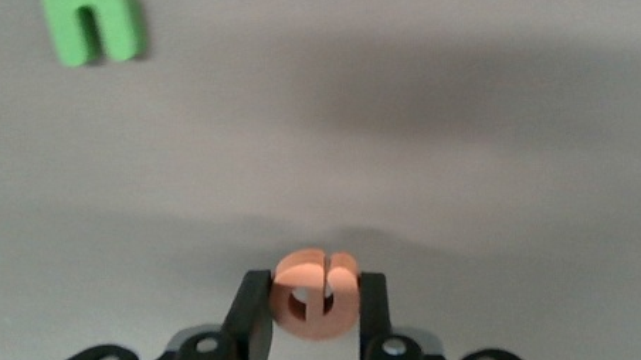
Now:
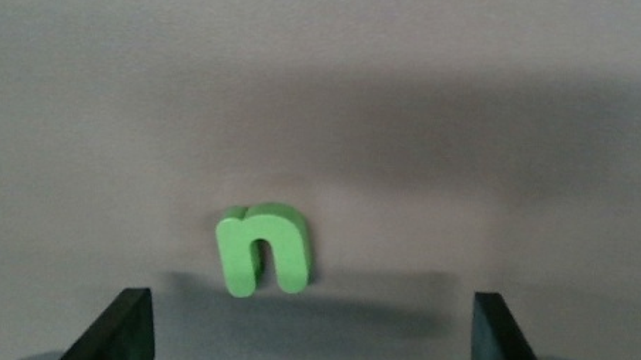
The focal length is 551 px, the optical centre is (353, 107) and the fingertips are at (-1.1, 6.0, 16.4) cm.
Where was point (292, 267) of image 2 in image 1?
[117, 33]
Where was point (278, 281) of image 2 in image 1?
[104, 50]
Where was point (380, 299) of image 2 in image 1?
[223, 89]
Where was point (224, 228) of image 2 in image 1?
out of view
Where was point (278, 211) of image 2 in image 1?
out of view
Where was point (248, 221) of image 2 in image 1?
out of view
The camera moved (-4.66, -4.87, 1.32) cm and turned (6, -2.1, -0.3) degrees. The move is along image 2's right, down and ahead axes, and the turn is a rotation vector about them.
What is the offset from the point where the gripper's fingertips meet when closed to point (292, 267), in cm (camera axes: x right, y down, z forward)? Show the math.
Same point in image 1: (117, 33)
Lens distortion: small
Without the rotation = (117, 33) rotated by (-6, 2.1, 0.3) degrees = (143, 91)
Parallax in y = 91 - 267 = -176 px
Pixels from centre = 91 - 107 = -16 px
Depth = (focal length · move down - pixels from centre · move ahead) / parallax = (551 · (-4.87) - (-16) · 1.32) / (-176) = (-2683.37 - (-21.12)) / (-176) = -2662.25 / (-176) = 15.1 cm
Right of the camera = (x - centre x) · depth / focal length = (292 - 353) · 15.1 / 551 = -1.7 cm
Down from the camera = (y - centre y) · depth / focal length = (267 - 107) · 15.1 / 551 = 4.4 cm
Offset = (right, down, depth) - fingertips = (-1.7, 4.4, 15.1) - (-1.1, 6.0, 16.4) = (-0.6, -1.6, -1.3) cm
Between the fingers? maybe
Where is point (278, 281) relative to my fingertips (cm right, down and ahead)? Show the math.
Same point in image 1: (104, 50)
Lens distortion: small
Without the rotation = (104, 50) rotated by (-6, 2.1, 0.3) degrees = (129, 107)
Parallax in y = 107 - 281 = -174 px
Pixels from centre = 107 - 107 = 0 px
Depth = (focal length · move down - pixels from centre · move ahead) / parallax = (551 · (-4.87) - 0 · 1.32) / (-174) = (-2683.37 - 0) / (-174) = -2683.37 / (-174) = 15.4 cm
Right of the camera = (x - centre x) · depth / focal length = (278 - 353) · 15.4 / 551 = -2.1 cm
Down from the camera = (y - centre y) · depth / focal length = (281 - 107) · 15.4 / 551 = 4.9 cm
Offset = (right, down, depth) - fingertips = (-2.1, 4.9, 15.4) - (-1.1, 6.0, 16.4) = (-1.0, -1.1, -1.0) cm
Between the fingers? maybe
